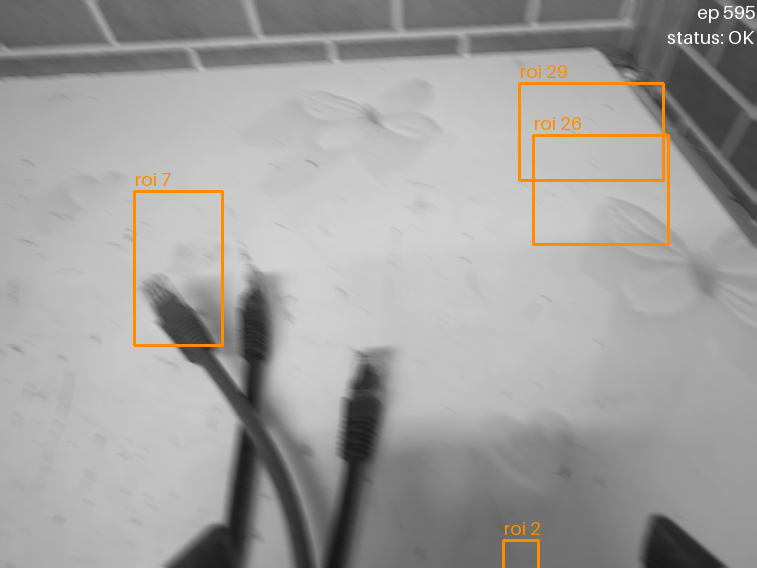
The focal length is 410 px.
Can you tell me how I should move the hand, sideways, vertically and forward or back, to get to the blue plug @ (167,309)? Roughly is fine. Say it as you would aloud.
One hundred twelve millimetres left; seven millimetres up; ninety-seven millimetres forward.
